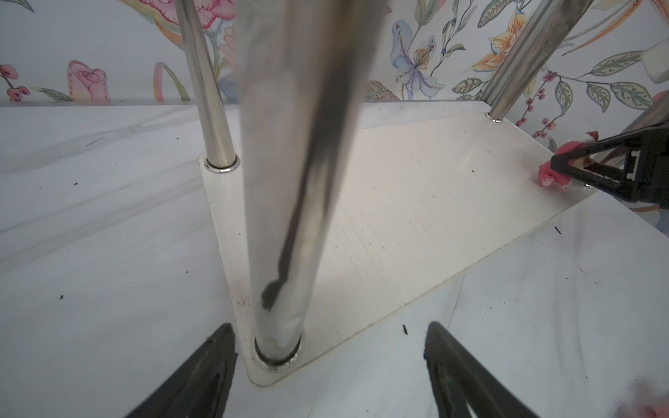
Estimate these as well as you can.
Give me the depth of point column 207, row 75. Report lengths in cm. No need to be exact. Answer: Around 17cm.
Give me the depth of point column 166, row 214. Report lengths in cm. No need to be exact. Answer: Around 25cm.
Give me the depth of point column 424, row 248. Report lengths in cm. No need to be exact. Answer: Around 21cm.
